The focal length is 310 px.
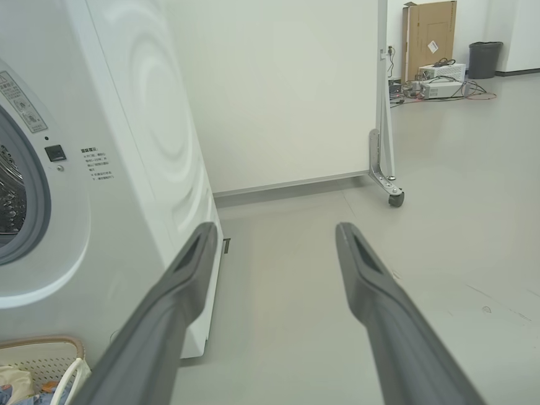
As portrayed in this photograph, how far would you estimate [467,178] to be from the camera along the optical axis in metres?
1.144

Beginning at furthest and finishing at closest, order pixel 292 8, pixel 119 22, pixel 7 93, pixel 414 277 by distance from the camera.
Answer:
pixel 292 8
pixel 414 277
pixel 119 22
pixel 7 93

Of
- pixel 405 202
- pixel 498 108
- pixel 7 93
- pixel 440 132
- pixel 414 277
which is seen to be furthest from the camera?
pixel 498 108

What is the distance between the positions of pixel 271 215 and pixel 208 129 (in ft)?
1.209

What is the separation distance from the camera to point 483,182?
43.09 inches

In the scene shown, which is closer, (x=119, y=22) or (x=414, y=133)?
(x=119, y=22)

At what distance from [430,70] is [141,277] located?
2996mm

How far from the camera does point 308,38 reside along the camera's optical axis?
0.936 m

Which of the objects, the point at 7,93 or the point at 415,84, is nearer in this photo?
the point at 7,93

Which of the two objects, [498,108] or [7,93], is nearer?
[7,93]

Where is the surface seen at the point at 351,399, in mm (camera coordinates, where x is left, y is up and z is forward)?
(-141, -340, 497)

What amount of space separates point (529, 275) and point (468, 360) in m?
0.309

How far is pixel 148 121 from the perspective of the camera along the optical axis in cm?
50.1

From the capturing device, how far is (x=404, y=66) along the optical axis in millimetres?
2963

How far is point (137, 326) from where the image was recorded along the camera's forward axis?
6.9 cm

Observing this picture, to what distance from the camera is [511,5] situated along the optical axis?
2411mm

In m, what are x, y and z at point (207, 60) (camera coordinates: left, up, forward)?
(0.188, 0.425, 0.938)

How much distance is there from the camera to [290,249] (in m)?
0.909

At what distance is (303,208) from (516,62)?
8.641ft

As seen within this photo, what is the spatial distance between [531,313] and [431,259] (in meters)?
0.232

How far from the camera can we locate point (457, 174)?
3.890 feet

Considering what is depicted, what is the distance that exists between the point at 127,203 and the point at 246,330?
0.400 meters

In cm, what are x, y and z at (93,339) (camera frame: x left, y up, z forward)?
(33.0, -25.4, 53.4)
